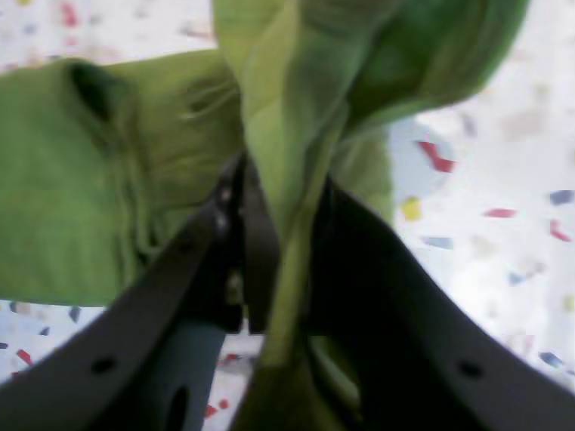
<question>distance from camera to the shirt seen at (13, 183) (centimeters)? No need to be exact.</question>
<answer>24</answer>
<question>distance from camera to pixel (21, 242) (centimeters)? No need to be exact.</question>
<answer>24</answer>
<question>distance from camera to pixel (545, 242) (centimeters)? No need to be exact.</question>
<answer>19</answer>
<question>distance from camera to pixel (505, 120) (centimeters)? No need to be exact.</question>
<answer>19</answer>
